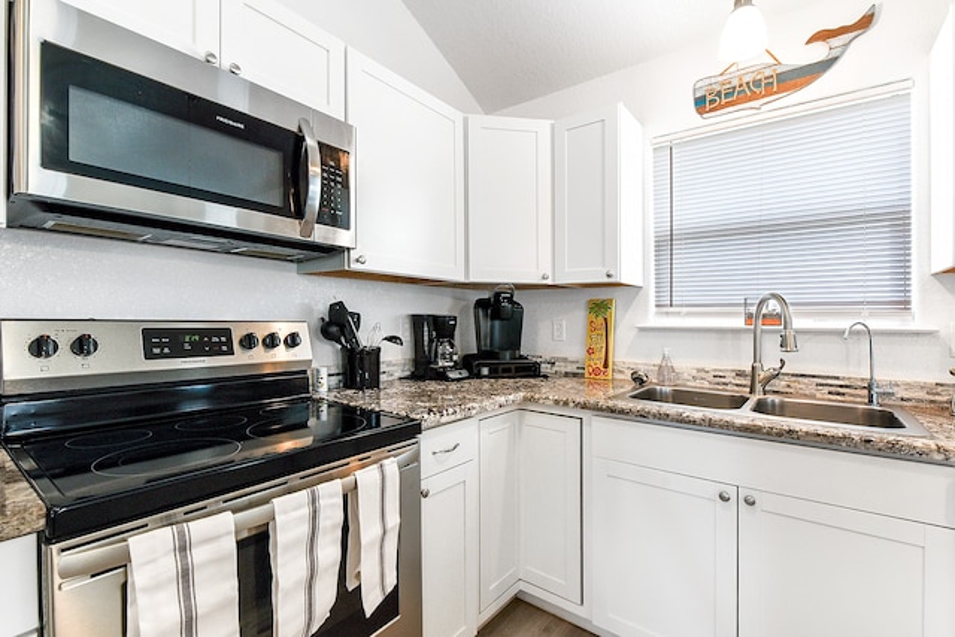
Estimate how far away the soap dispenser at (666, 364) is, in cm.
213.5
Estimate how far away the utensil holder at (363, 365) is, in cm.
188.5
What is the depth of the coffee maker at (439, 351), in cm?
223.8
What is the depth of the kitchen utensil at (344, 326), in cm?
185.7
